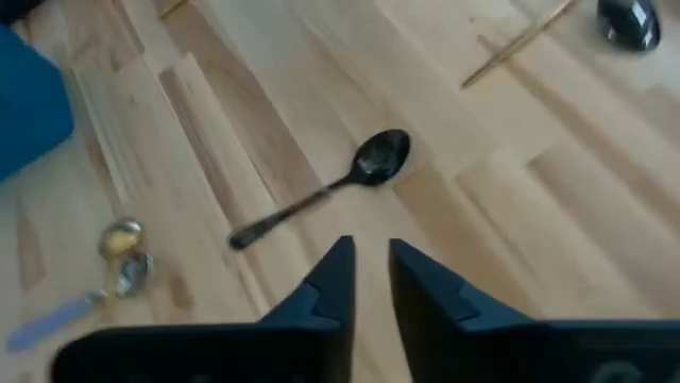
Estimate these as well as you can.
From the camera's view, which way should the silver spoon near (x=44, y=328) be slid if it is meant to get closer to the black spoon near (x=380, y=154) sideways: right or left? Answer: right
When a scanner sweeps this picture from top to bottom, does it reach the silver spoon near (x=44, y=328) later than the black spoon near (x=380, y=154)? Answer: yes
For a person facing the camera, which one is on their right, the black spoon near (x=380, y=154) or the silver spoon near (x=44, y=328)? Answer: the silver spoon
